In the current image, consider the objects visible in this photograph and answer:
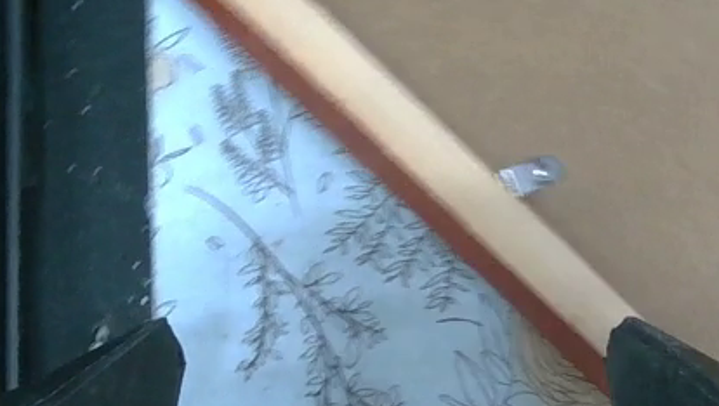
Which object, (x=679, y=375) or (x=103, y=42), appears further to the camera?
(x=103, y=42)

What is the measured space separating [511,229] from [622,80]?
0.07 m

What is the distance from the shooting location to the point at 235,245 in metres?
0.20

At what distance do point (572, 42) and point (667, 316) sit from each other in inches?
3.02

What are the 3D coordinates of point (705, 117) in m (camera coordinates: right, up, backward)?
(0.098, 0.024, -0.208)

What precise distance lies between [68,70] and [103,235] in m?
0.05

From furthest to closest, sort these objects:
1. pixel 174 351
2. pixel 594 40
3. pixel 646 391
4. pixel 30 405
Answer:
pixel 594 40
pixel 174 351
pixel 646 391
pixel 30 405

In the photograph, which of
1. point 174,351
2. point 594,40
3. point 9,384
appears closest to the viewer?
point 174,351

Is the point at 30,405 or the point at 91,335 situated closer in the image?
the point at 30,405

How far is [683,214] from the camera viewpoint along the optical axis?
198 mm

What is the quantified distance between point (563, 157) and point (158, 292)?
4.30 inches

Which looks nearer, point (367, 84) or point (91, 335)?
point (367, 84)

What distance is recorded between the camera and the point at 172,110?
0.21 metres

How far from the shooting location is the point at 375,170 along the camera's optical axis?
0.566ft

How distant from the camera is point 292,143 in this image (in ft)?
0.69

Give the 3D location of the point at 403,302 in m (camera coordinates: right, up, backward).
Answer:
(0.012, -0.027, -0.201)

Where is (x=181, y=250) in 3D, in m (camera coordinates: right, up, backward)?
(-0.046, -0.013, -0.196)

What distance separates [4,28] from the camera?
8.17 inches

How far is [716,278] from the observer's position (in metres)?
0.20

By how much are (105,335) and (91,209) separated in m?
0.03

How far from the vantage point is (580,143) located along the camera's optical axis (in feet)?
0.64

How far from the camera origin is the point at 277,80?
17.3 centimetres
